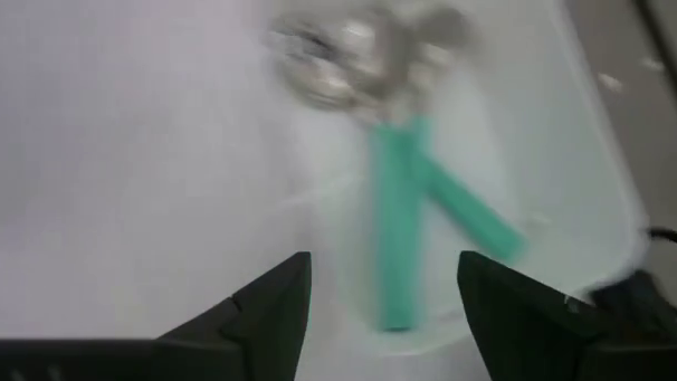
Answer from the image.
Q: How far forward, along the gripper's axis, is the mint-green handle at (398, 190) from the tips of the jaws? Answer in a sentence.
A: To be level with the mint-green handle at (398, 190), the gripper must still advance 4.7 in.
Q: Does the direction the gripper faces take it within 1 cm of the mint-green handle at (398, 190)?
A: No
